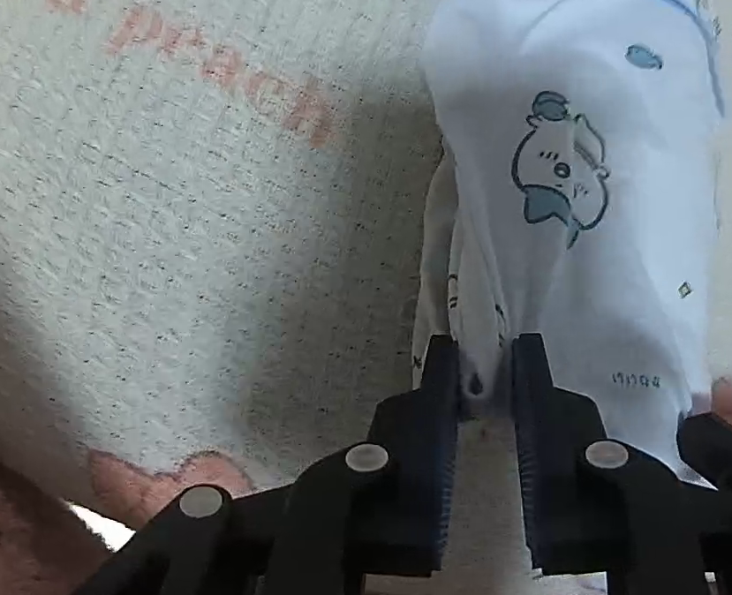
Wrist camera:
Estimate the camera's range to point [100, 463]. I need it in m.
It's 0.141 metres away.
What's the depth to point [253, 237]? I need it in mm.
Close to 159 millimetres.
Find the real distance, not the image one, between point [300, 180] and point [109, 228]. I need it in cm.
6.2 centimetres
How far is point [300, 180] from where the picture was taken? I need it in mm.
Depth: 165 millimetres.
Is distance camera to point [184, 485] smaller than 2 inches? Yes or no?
No.
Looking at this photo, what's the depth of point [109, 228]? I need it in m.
Approximately 0.150 metres.
